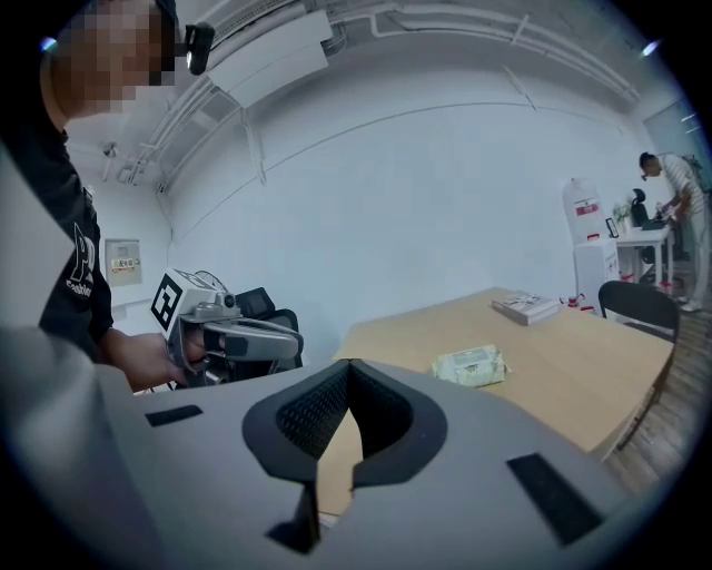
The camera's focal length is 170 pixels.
Operator: Estimate the distance that separates the spot at (382, 332) and the spot at (308, 175). Use centimeters. Leave out the unit.
Robot: 122.7
Operator: Find the depth of the spot at (308, 175). Use centimeters. Leave out the unit.
Robot: 115.3
Operator: Is the spot at (358, 167) less than 50 cm from the camera? Reply YES or NO.
Robot: NO
Operator: Judging from the image, how far is the spot at (389, 296) from the spot at (463, 186)? Use centimeters. Leave out the unit.
Robot: 92.0
